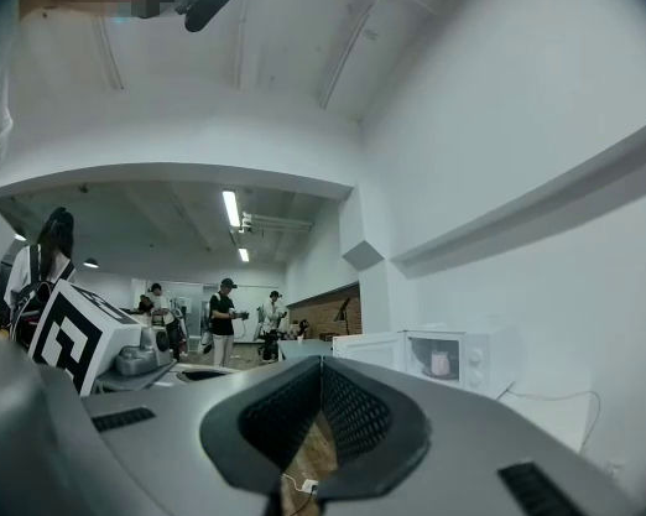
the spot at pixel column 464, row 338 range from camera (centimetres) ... 52.3
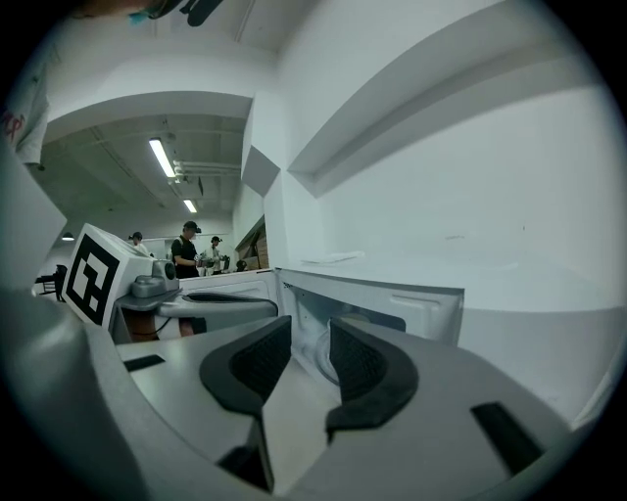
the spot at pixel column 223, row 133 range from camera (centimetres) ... 193.2
